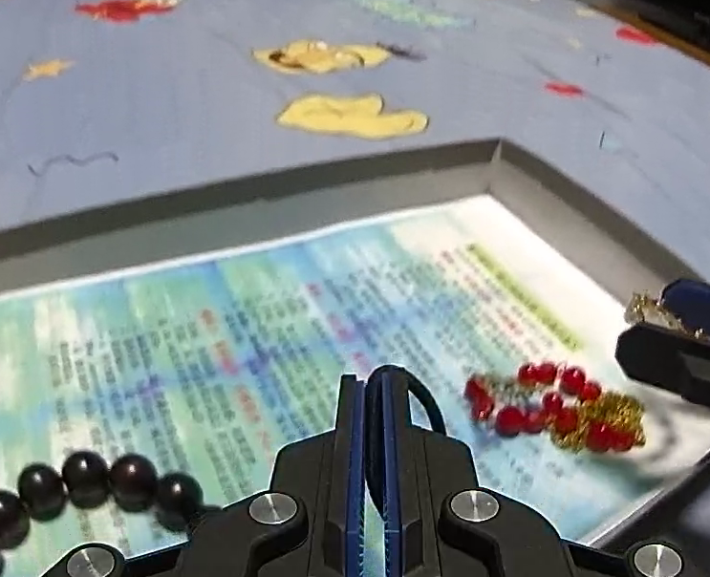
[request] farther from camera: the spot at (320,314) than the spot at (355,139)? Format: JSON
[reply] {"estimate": false}
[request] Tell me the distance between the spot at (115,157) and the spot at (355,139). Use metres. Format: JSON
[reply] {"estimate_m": 0.146}
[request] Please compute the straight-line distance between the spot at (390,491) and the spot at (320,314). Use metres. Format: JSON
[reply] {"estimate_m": 0.148}
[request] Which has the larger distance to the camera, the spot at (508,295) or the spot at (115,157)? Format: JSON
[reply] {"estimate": "spot at (115,157)"}
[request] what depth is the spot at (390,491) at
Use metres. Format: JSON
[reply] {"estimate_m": 0.087}
